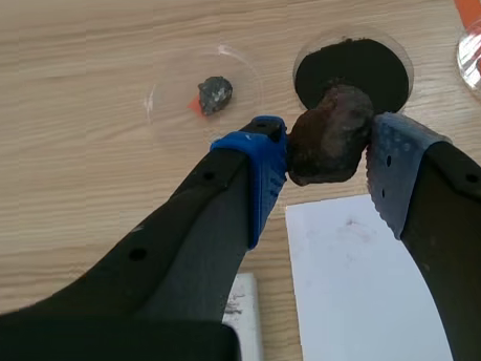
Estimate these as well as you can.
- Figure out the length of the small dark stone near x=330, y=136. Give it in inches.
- 1.5 inches
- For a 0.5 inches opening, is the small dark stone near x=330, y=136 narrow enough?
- no
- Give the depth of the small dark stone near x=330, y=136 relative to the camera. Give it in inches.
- 5.5 inches
